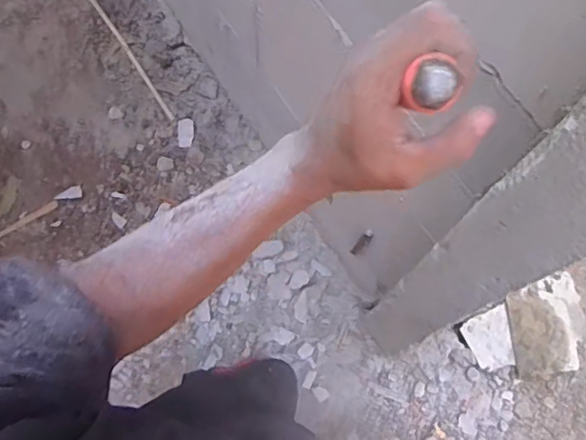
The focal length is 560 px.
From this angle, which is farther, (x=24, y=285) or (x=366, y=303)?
(x=366, y=303)

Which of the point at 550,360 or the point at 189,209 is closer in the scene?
the point at 189,209

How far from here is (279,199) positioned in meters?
0.381

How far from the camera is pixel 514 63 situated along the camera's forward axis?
54.5 cm

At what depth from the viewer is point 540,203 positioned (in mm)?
525

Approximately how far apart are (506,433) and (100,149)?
1.362m

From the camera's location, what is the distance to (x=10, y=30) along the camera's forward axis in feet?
5.860

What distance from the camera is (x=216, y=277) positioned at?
42.2 centimetres

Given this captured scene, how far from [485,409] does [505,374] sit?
105mm

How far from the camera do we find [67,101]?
1697 mm

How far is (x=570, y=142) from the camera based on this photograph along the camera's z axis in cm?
45.2

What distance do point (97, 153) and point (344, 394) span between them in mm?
983

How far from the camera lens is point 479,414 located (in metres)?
1.407

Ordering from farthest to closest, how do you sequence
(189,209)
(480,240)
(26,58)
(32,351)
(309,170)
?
(26,58), (480,240), (189,209), (309,170), (32,351)

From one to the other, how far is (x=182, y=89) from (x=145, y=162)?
0.254 metres

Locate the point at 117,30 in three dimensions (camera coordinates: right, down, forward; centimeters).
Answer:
(-55.1, -59.6, 176.5)

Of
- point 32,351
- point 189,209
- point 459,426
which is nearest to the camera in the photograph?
point 32,351

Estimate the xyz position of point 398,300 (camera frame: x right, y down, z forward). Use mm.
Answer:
(196, 150, 1036)

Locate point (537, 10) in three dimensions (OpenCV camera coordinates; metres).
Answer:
(0.216, -0.184, 0.492)

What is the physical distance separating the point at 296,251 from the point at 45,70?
0.969 m

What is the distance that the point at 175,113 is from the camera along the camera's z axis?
1.679 meters

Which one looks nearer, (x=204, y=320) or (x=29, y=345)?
(x=29, y=345)

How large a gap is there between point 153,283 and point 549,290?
4.512ft
